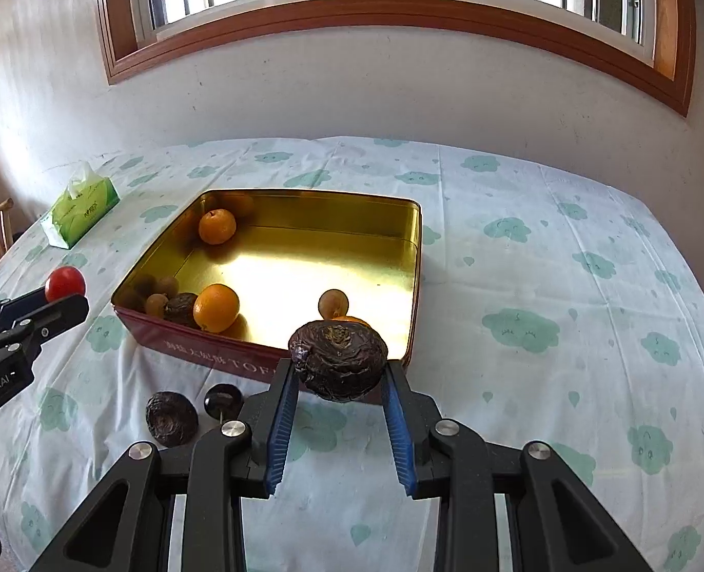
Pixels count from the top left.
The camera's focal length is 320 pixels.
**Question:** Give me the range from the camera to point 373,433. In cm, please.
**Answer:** I'd say 18.5 cm.

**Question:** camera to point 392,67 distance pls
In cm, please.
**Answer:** Point 392,67 sits about 51.2 cm away.

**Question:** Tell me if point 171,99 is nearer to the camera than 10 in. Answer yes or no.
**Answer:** No

